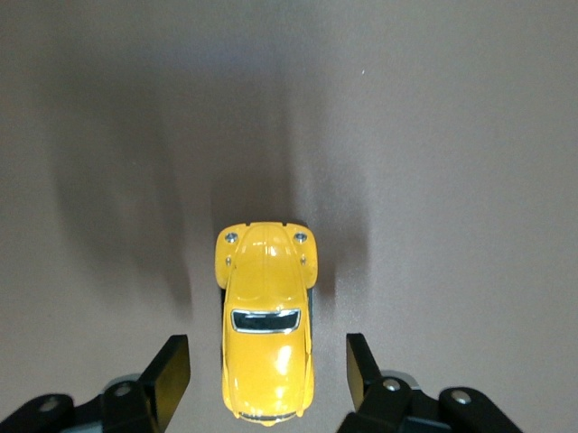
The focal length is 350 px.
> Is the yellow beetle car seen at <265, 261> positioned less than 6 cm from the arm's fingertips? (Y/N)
Y.
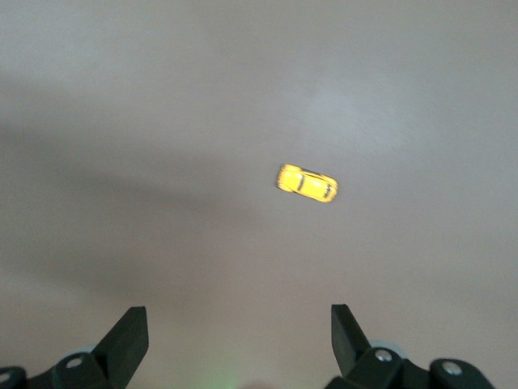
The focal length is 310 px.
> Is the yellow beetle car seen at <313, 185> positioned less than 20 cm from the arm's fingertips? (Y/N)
N.
